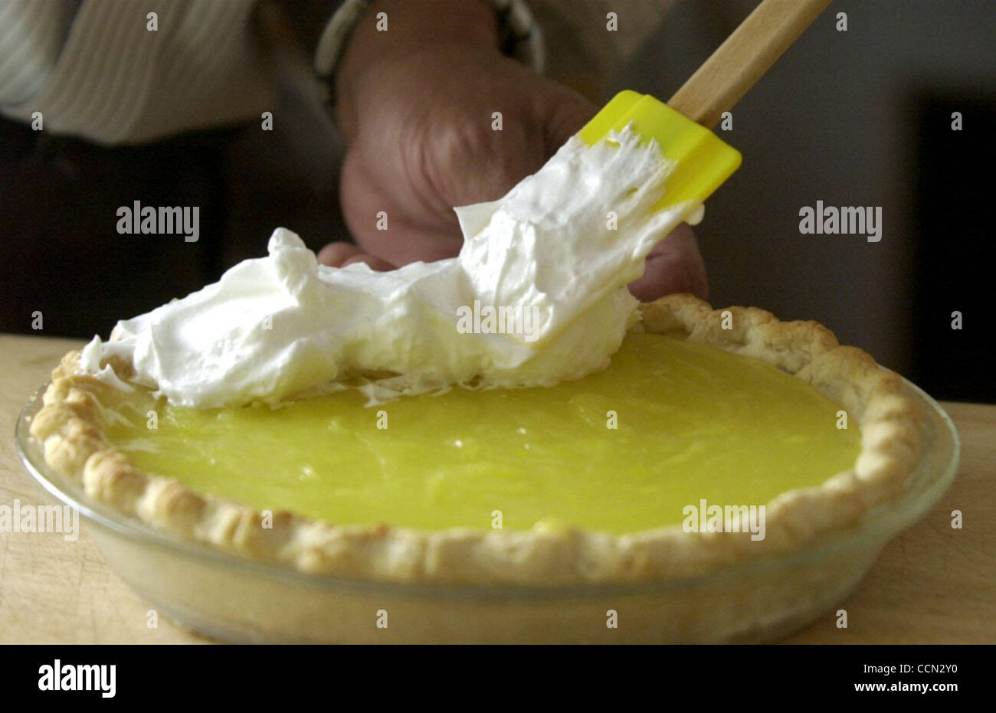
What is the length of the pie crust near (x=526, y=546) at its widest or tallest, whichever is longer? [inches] Best guess, 9 in.
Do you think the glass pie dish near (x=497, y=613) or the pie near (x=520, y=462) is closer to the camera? The glass pie dish, by the look of it.
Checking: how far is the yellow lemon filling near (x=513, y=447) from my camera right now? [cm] The yellow lemon filling near (x=513, y=447) sits about 47 cm away.
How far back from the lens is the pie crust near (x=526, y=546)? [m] Roughly 0.39 m.
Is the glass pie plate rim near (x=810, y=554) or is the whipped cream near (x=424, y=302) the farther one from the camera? That would be the whipped cream.
